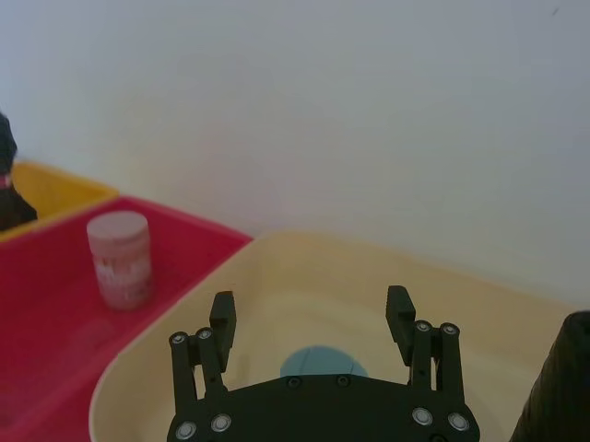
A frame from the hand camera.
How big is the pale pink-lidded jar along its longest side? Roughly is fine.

roughly 9 cm

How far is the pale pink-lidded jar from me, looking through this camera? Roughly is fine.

roughly 31 cm

